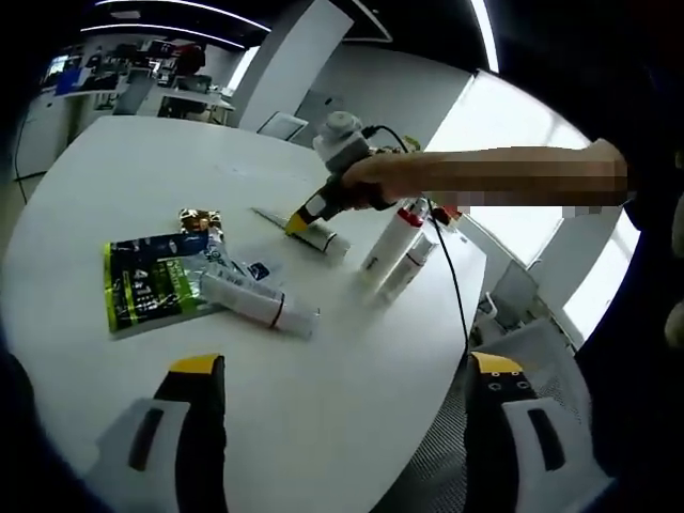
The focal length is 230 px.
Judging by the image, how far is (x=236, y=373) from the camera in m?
0.153

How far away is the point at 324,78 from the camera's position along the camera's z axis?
9.615 ft

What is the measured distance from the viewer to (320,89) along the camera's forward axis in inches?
117.85

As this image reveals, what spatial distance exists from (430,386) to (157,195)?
0.488 metres

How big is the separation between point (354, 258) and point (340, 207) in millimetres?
128

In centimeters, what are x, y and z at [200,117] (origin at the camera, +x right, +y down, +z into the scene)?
(-218.4, -206.4, 236.0)

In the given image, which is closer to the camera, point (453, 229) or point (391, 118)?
point (453, 229)

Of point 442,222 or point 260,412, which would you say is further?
point 442,222

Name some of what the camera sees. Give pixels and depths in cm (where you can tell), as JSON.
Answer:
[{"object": "white tube", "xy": [316, 235], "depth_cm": 35.9}, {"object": "small gold packet", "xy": [201, 221], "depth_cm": 25.8}, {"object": "red band", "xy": [279, 311]}]

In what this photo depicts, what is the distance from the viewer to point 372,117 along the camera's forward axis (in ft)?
8.699

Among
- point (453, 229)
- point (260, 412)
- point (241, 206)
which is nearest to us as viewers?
point (260, 412)

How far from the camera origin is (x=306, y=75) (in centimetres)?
222.6

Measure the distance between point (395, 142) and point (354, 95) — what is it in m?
1.078

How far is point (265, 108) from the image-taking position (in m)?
2.264

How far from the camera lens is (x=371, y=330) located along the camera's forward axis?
283mm

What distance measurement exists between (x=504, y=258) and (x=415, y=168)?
97.34 inches

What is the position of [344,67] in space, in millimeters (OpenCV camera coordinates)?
(-35, -3041, 2726)

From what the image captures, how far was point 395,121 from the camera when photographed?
2500 millimetres
